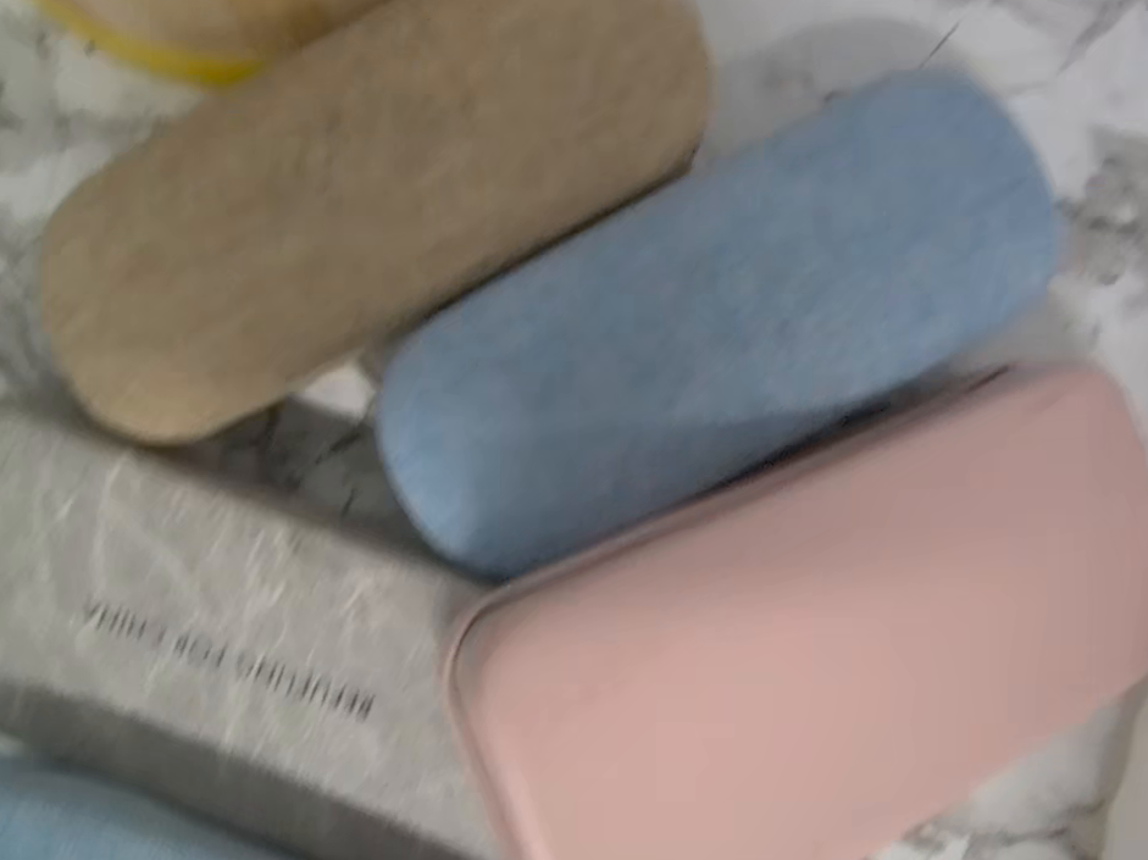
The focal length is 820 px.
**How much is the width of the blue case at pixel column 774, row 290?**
58 millimeters

